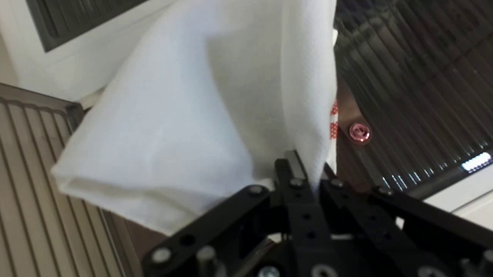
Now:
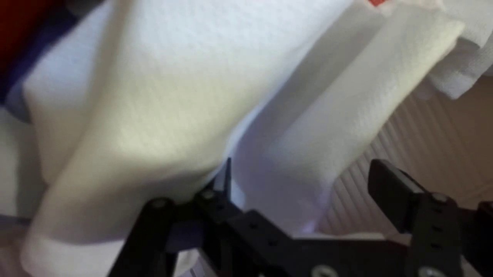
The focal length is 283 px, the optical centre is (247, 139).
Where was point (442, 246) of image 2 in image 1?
on the gripper
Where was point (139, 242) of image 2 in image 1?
on the gripper
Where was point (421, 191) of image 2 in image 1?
on the gripper
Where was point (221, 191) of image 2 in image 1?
on the gripper
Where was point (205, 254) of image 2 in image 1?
on the gripper
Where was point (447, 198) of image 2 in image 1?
on the gripper
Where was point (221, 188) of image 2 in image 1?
on the gripper
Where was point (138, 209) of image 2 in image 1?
on the gripper
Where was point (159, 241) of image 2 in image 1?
on the gripper
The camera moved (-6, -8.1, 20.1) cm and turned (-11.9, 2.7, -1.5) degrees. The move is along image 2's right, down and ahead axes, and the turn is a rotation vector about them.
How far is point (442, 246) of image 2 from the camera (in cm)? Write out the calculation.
In image 1: it moves with the camera, so can't triangulate
Depth by eye ≈ 8.6 cm
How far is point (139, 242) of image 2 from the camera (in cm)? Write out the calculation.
In image 1: it moves with the camera, so can't triangulate
Depth by eye ≈ 8.9 cm
